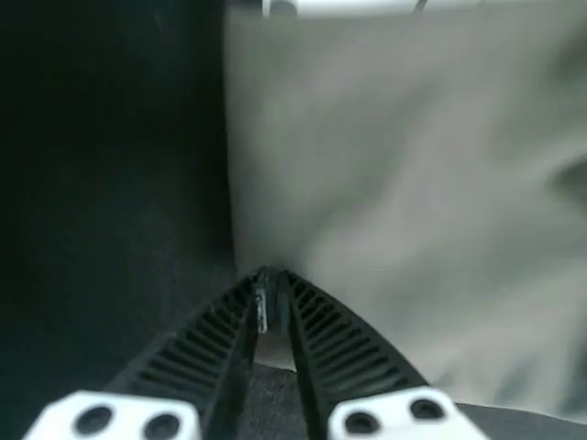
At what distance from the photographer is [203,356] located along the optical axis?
9.6 centimetres

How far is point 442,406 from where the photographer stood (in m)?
0.078

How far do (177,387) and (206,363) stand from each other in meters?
0.010

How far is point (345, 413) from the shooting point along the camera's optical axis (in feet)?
0.250

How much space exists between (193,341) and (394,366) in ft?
0.157

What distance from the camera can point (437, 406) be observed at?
7.9 cm

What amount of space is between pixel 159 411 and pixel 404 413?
0.146ft

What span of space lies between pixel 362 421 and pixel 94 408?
1.93 inches

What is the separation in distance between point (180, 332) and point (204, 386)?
17 mm

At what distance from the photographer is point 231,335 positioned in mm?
105

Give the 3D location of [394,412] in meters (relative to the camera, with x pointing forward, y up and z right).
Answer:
(0.076, -0.035, 0.016)

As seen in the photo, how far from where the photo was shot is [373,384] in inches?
3.43

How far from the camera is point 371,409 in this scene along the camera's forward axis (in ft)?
0.253

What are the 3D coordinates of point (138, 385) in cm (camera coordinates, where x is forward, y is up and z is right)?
(8.4, -3.3, -3.4)

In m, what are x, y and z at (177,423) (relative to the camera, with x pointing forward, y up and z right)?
(0.074, -0.036, -0.023)

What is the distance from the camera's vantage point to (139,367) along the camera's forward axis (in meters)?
0.088

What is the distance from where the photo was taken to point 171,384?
0.086 meters
